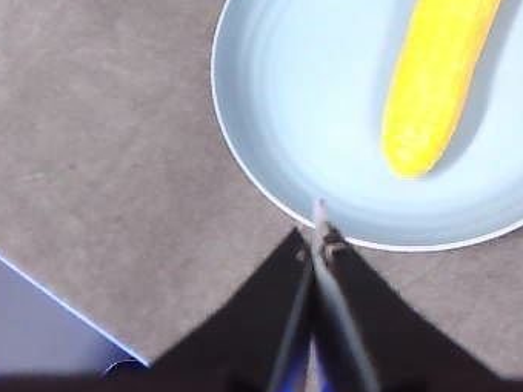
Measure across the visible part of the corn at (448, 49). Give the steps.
Real size ≈ 3.5 cm
Opposite edges: (406, 34), (477, 60)
Apparent size = √((477 − 406)² + (60 − 34)²) = 76 px
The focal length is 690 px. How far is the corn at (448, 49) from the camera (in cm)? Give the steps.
Distance from the camera = focal length × real size ÷ apparent size = 690 × 3.5 ÷ 76 = 31.8 cm
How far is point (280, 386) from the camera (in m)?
0.09
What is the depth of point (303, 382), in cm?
11.6
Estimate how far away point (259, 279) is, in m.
0.10
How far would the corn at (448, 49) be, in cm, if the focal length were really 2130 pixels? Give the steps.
Distance from the camera = focal length × real size ÷ apparent size = 2130 × 3.5 ÷ 76 = 98.1 cm
